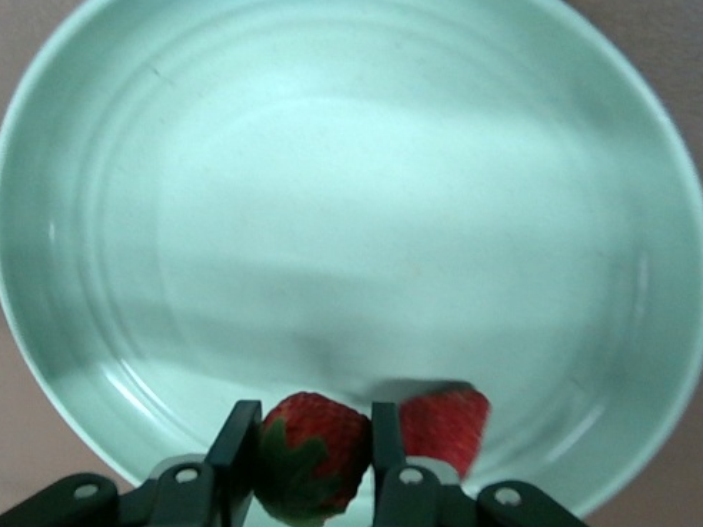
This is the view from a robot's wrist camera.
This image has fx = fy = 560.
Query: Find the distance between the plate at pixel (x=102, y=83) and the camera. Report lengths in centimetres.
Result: Approximately 14.4cm
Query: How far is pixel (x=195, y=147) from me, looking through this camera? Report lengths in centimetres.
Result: Approximately 16.0cm
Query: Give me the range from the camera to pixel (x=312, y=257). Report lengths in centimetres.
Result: Approximately 17.1cm
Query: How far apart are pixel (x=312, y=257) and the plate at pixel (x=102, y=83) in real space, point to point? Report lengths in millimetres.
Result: Approximately 76mm
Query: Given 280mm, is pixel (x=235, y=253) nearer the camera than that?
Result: Yes
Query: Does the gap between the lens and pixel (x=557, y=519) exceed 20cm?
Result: No
